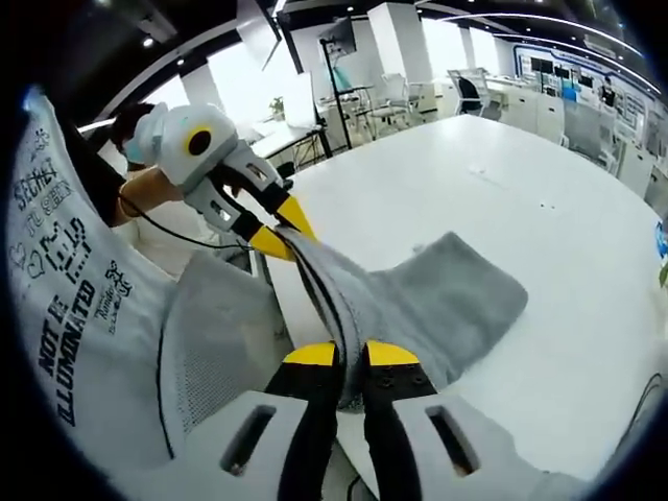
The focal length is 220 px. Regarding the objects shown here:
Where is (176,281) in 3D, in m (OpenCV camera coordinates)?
(-0.248, 0.055, 0.254)

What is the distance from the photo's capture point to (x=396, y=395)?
0.06m

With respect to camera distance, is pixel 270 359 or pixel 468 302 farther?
pixel 270 359

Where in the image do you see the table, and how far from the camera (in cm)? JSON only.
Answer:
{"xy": [501, 198], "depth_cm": 41.3}

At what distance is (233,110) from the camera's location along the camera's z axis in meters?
3.21

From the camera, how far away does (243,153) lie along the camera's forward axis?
0.616 ft

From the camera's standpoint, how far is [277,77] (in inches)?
34.06

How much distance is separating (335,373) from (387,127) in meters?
3.76

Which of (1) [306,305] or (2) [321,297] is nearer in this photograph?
(2) [321,297]

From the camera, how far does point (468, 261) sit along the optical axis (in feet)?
1.03

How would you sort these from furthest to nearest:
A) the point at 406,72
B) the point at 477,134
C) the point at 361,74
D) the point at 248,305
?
the point at 361,74, the point at 406,72, the point at 477,134, the point at 248,305

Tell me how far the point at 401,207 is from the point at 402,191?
0.07 m

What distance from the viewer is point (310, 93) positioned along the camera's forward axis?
68.4 cm

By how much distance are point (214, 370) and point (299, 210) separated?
233 mm

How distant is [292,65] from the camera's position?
0.71 metres

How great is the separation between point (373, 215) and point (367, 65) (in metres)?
4.99

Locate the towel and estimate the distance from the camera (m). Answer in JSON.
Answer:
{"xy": [438, 303], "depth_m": 0.282}

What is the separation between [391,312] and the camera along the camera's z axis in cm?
28.8

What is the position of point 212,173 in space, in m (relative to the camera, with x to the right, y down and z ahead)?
(-0.130, -0.069, 0.181)
